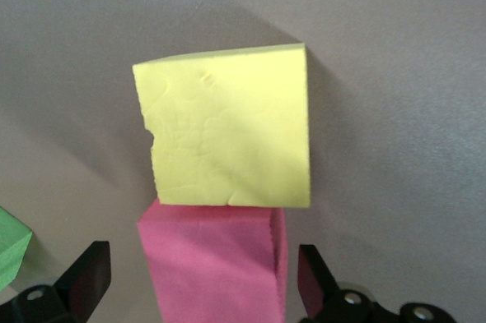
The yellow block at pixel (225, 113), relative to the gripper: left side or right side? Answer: That's right.
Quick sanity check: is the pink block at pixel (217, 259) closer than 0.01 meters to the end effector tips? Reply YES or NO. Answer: NO
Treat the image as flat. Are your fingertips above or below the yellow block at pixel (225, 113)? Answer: In the image, the fingertips are below the yellow block at pixel (225, 113).
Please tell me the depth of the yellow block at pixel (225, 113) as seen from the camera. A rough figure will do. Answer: Looks like 0.12 meters.
